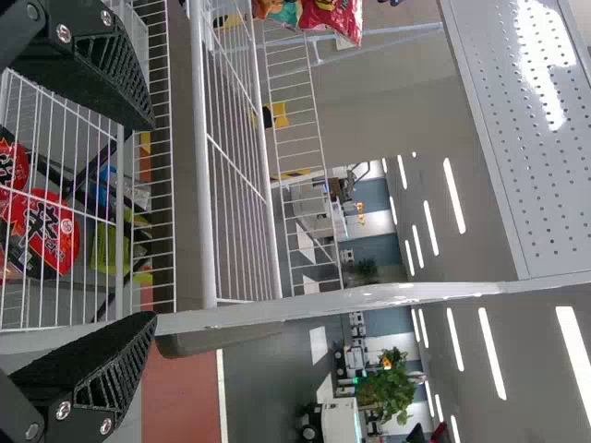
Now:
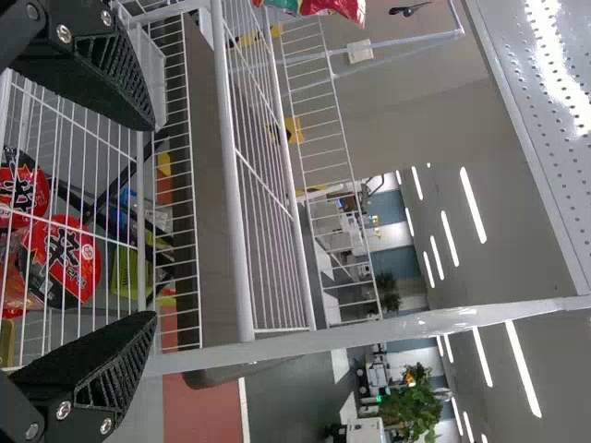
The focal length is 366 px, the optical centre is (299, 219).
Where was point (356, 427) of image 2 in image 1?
[332, 406]
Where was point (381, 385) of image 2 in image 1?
[358, 367]
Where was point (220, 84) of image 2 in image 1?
[194, 72]
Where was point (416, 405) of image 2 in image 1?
[391, 387]
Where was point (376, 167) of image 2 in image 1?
[359, 154]
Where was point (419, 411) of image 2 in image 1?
[393, 392]
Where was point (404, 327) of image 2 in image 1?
[349, 297]
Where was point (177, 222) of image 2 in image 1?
[156, 201]
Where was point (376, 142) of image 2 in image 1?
[359, 130]
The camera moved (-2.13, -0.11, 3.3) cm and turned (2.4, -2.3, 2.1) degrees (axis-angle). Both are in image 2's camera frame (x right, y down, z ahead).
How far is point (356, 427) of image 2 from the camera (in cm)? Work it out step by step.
Same point in image 1: (332, 406)
Lens distortion: small
With the camera's turn undone = (332, 406) rotated by (-2.4, 2.3, -2.1) degrees = (355, 425)
Shift in y = 425 - 427 = -2 px, too small to triangulate
Depth ≈ 434.6 cm
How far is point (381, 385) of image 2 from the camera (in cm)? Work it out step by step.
Same point in image 1: (358, 367)
Lens distortion: small
With the camera's turn undone = (358, 367) rotated by (-2.4, 2.3, -2.1) degrees = (380, 384)
Shift in x = 380 - 381 = -1 px, too small to triangulate
Depth ≈ 846.1 cm
